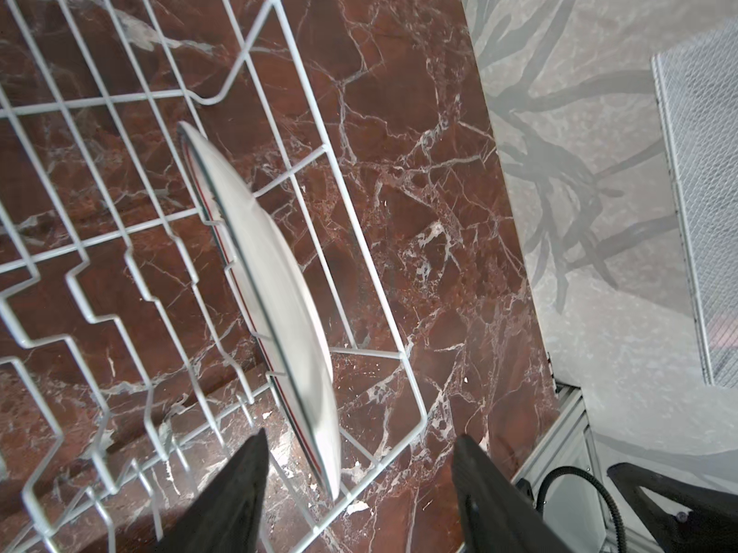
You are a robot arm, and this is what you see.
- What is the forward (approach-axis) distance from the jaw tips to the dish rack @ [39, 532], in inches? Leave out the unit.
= 2.1
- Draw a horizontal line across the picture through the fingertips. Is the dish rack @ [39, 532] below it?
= yes
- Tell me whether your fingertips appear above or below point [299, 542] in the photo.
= above
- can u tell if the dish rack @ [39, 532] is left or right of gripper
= left
